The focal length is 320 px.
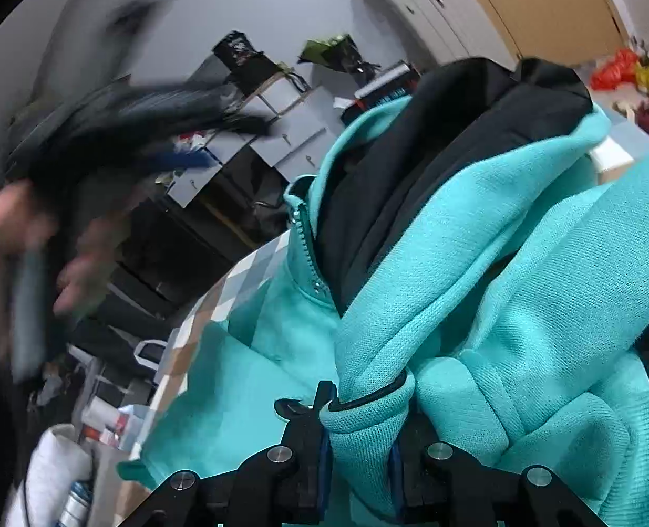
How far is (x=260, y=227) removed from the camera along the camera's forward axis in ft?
5.778

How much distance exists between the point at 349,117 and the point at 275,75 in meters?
0.408

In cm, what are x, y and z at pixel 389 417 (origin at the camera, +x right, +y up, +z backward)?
(1.7, -4.1, -8.0)

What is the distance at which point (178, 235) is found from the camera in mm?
1770

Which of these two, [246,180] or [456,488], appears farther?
[246,180]

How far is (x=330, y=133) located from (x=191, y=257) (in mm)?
1154

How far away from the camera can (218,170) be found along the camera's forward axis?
144.5cm

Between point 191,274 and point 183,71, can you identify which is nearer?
point 183,71

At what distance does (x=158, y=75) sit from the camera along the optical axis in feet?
5.107

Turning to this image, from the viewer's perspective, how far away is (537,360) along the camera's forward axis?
0.078m

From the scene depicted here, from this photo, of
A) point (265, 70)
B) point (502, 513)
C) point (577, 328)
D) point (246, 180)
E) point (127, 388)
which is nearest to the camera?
point (502, 513)

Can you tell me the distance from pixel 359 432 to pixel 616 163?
0.253m

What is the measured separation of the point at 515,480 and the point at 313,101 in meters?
1.449

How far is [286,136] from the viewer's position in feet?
4.325

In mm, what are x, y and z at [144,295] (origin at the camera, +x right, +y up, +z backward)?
(-1483, -212, -2357)

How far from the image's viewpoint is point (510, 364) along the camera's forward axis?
0.271 ft

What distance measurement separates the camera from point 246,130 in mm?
152

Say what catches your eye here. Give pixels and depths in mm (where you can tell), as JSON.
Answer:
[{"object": "zipper", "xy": [307, 244]}, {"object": "hoodie", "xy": [534, 309], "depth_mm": 82}]
